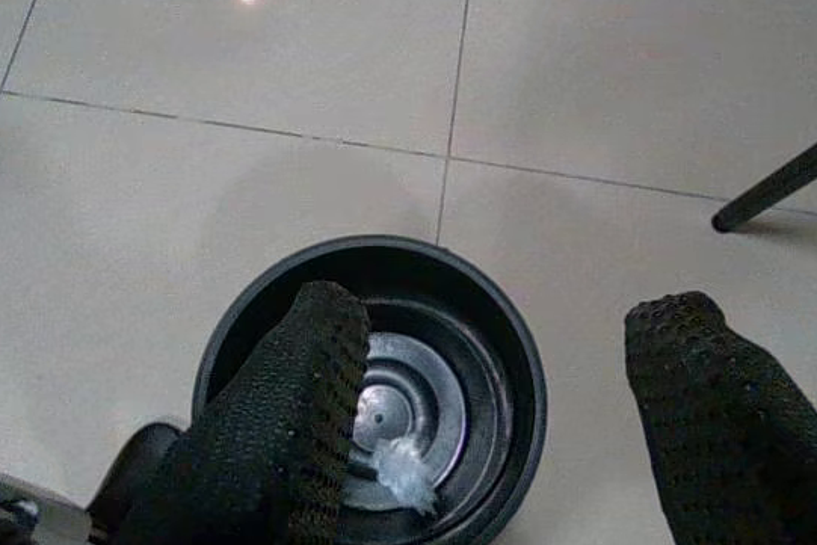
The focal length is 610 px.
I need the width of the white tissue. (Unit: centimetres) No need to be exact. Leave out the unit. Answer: 5
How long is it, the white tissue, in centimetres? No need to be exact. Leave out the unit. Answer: 7
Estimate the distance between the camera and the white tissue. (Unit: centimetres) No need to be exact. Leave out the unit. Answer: 58
